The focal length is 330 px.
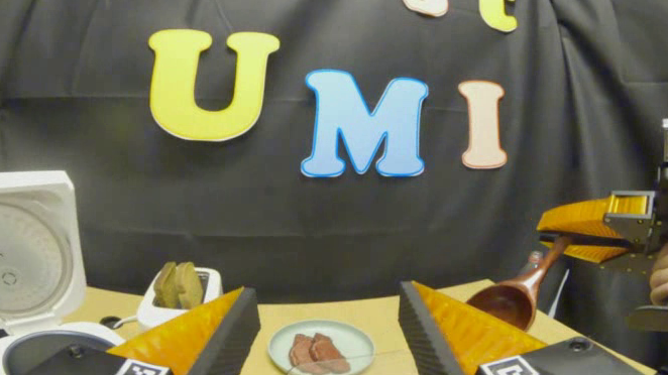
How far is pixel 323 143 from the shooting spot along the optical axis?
84.8cm

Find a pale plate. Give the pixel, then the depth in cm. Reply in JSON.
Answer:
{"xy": [353, 345], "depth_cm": 63.6}

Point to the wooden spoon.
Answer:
[509,300]

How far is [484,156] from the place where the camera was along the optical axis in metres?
0.946

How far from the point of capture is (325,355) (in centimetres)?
57.9

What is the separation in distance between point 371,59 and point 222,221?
659mm

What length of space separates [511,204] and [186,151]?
1.038 meters

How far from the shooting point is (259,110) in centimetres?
79.9

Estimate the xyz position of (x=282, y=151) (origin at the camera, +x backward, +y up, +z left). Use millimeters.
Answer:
(-832, 106, 137)

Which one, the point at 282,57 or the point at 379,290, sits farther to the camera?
the point at 379,290

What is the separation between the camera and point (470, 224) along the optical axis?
0.978 meters

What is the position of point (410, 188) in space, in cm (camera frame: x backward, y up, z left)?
(-91.8, -0.4, -22.1)

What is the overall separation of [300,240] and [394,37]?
0.721 meters

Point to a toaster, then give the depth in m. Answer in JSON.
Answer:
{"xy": [154, 315], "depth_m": 0.452}

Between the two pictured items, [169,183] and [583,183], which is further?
[583,183]

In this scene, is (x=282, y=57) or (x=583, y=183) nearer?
(x=282, y=57)

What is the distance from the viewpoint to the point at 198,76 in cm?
75.5

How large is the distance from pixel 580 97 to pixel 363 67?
0.799m

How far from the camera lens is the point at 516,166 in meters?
0.986

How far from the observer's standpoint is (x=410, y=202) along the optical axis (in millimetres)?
926

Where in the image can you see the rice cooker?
(8,349)
